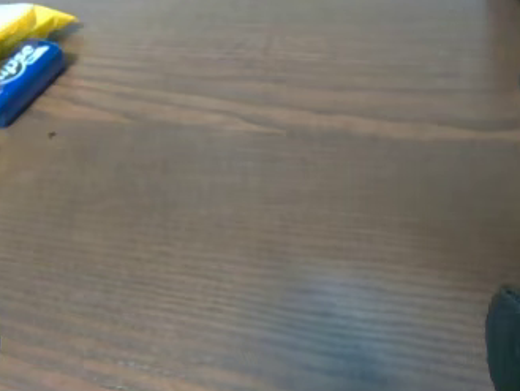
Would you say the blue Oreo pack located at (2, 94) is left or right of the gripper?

left

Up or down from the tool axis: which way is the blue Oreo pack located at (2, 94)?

down

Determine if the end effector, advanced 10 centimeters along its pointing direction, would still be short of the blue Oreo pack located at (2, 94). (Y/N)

Y

